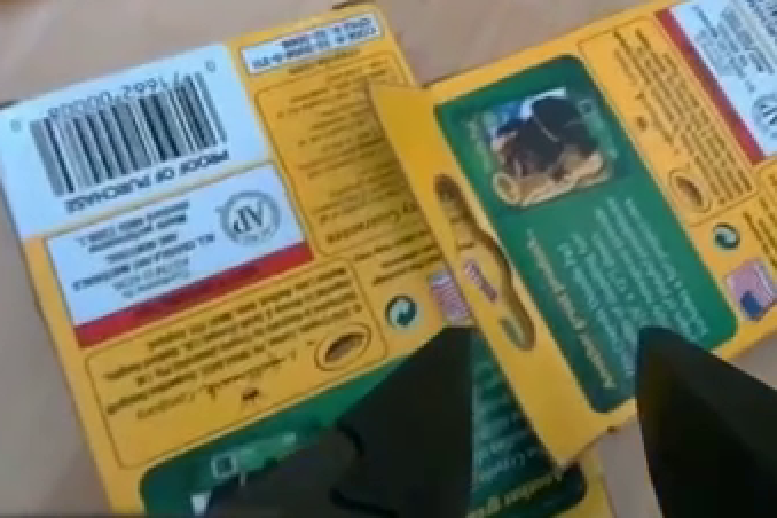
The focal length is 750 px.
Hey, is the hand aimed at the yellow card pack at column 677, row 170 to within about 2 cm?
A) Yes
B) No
B
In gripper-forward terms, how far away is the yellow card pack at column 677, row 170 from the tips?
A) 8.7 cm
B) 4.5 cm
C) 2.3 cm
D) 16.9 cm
B
